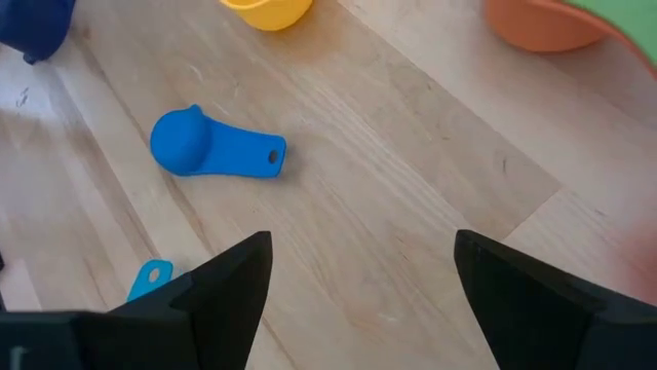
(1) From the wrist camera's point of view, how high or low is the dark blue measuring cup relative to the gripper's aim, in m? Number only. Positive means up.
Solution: 0.097
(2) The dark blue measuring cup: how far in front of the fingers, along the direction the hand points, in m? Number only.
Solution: 0.278
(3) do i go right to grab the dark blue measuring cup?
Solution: nope
